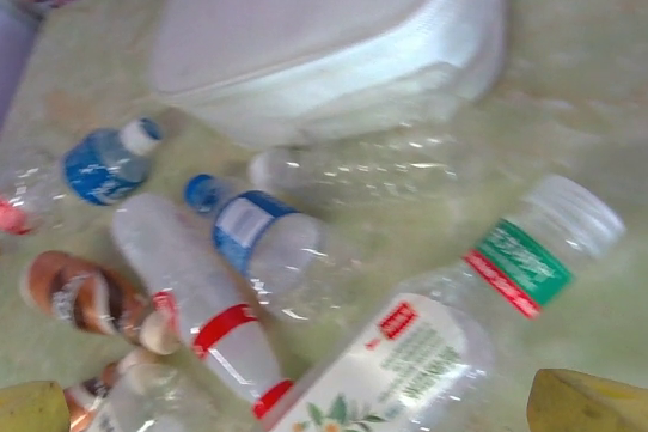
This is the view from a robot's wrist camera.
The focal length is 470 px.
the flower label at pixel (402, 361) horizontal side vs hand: right
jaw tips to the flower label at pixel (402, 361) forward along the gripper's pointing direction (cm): 9.1
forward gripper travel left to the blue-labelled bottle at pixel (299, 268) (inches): 6.3
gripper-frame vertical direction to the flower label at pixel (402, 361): down
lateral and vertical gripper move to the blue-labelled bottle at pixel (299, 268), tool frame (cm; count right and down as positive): [0.5, 6.7]
